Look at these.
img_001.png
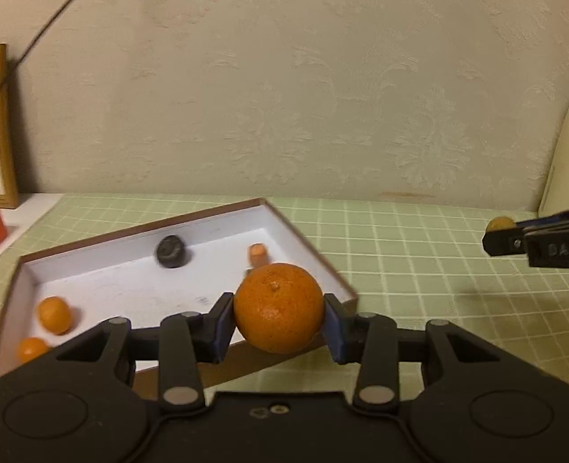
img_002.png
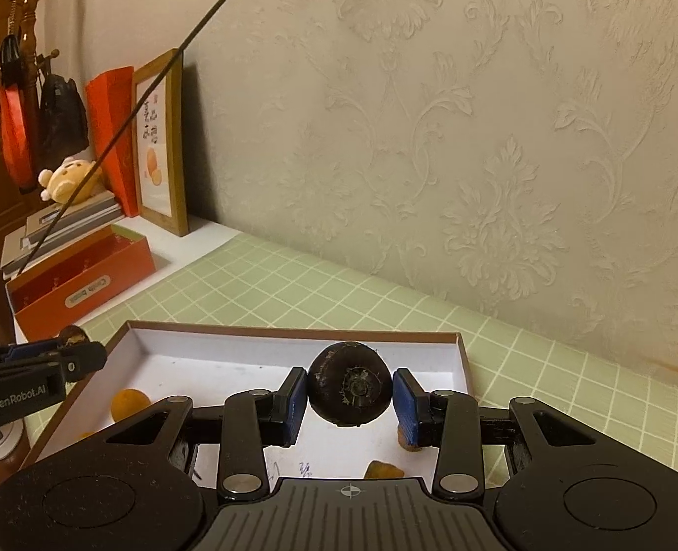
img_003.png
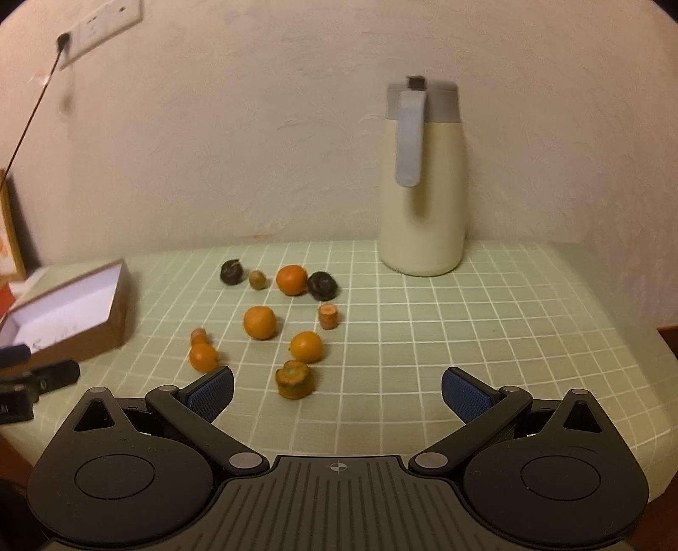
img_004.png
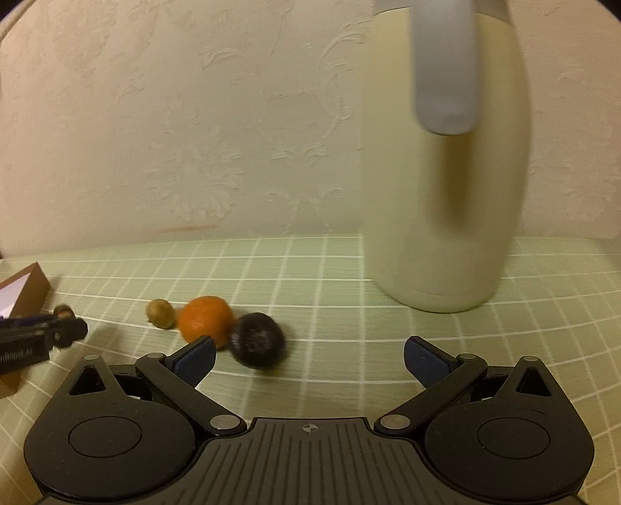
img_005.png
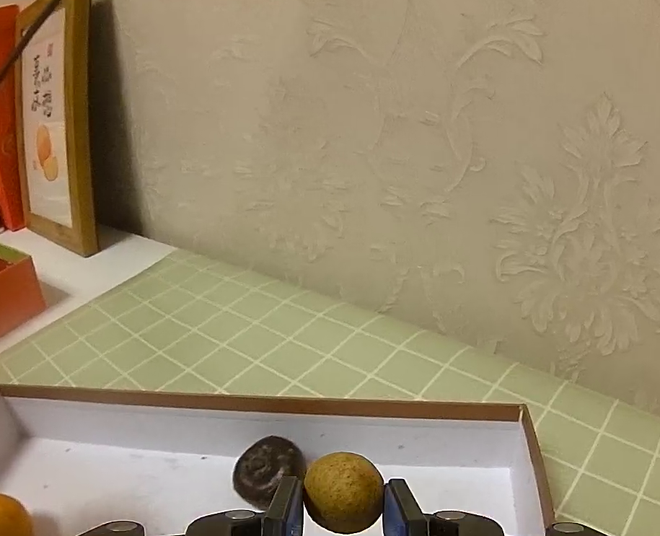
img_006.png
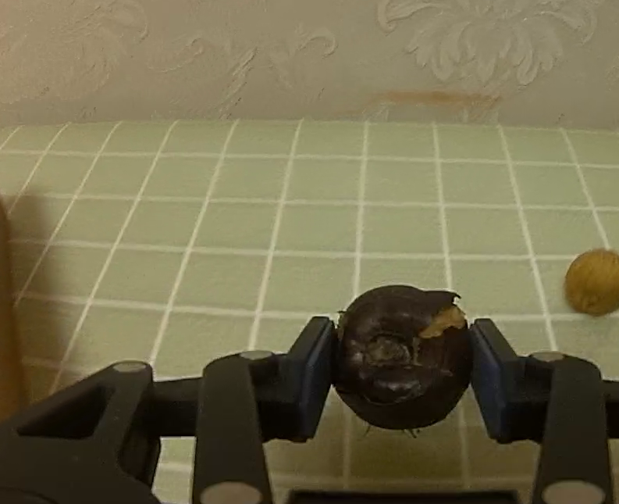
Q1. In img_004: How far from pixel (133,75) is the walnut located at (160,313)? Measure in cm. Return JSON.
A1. {"result_cm": 28.1}

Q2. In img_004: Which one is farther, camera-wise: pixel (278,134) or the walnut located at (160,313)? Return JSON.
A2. {"result": "pixel (278,134)"}

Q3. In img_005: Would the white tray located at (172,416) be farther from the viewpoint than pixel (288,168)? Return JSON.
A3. {"result": false}

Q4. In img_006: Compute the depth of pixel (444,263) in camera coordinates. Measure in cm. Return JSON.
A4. {"result_cm": 23.8}

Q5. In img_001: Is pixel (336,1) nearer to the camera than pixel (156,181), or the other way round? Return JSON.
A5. {"result": "pixel (336,1)"}

